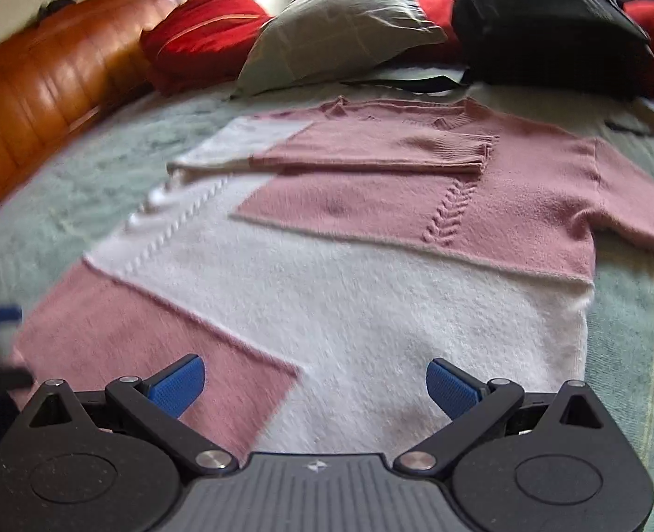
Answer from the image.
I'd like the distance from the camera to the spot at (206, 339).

202 mm.

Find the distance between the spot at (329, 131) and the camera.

374 mm.

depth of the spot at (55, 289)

282 mm.

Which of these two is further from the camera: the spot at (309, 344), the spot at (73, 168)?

The spot at (73, 168).

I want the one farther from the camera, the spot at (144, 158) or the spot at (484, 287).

The spot at (144, 158).

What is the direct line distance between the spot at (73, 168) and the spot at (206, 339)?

756 mm.

